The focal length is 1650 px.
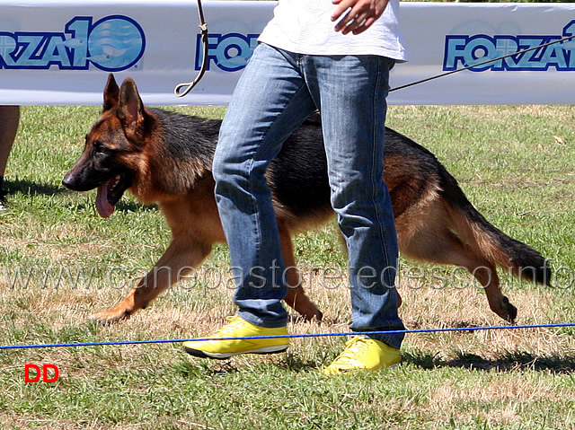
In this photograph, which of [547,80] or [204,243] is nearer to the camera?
[204,243]

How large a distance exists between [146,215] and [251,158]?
6.16 metres

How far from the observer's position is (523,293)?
31.9 feet

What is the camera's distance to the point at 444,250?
8898 millimetres

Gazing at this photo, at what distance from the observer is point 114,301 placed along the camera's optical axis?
362 inches

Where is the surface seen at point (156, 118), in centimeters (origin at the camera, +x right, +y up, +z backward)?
(-71, 52, -902)

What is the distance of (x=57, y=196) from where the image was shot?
13.5 meters

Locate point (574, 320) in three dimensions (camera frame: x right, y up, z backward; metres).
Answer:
(1.49, -0.55, -8.55)

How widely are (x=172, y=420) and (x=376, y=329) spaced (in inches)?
53.6

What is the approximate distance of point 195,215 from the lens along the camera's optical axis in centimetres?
884

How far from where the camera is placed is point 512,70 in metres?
15.3

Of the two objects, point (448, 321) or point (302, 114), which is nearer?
point (302, 114)

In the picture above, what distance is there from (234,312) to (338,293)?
1.14m

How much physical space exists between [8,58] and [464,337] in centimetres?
662

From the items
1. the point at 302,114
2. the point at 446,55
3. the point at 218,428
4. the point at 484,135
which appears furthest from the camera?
the point at 484,135

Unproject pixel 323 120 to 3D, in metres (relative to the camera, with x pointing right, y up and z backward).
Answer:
(0.14, 0.36, -6.35)

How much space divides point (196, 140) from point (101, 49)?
504 centimetres

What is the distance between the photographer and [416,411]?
5.90 metres

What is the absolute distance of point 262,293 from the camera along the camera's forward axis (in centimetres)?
669

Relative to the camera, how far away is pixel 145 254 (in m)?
10.9

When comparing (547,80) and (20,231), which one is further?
(547,80)

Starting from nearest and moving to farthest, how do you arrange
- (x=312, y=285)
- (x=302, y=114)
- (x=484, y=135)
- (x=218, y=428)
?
1. (x=218, y=428)
2. (x=302, y=114)
3. (x=312, y=285)
4. (x=484, y=135)

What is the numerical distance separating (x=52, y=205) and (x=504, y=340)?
18.6 ft
